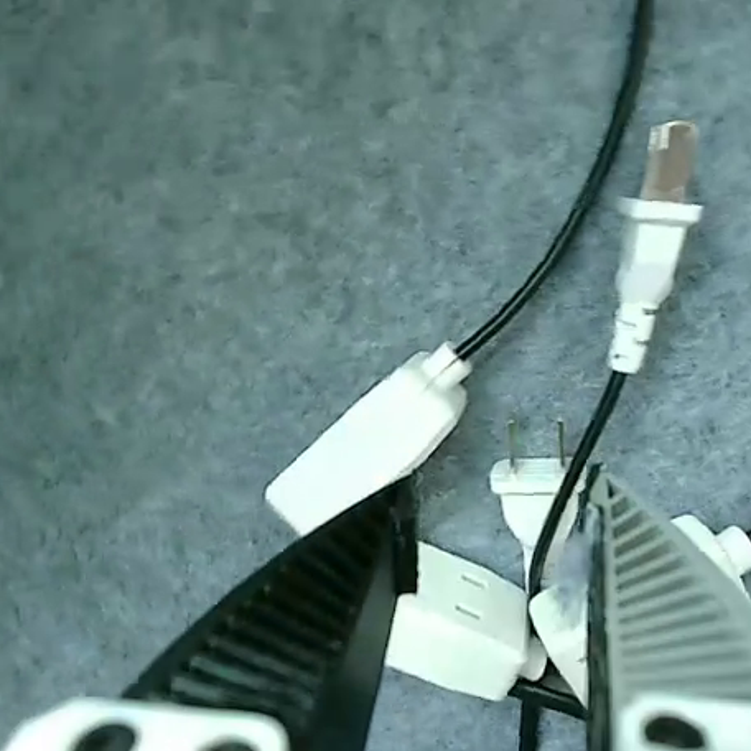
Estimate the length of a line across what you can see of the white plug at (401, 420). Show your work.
True span ≈ 6.3 cm
Endpoints: (290, 524), (465, 361)
Span in pixels = √((465 - 290)² + (524 - 361)²) = 239 px
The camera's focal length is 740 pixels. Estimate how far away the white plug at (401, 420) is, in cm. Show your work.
Depth = focal length · true span / span in pixels = 740 · 6.3 / 239 = 19.5 cm
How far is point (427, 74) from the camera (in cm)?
18.1
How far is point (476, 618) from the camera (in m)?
0.20
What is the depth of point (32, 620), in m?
0.26
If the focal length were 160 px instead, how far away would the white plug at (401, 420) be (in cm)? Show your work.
Depth = focal length · true span / span in pixels = 160 · 6.3 / 239 = 4.2 cm
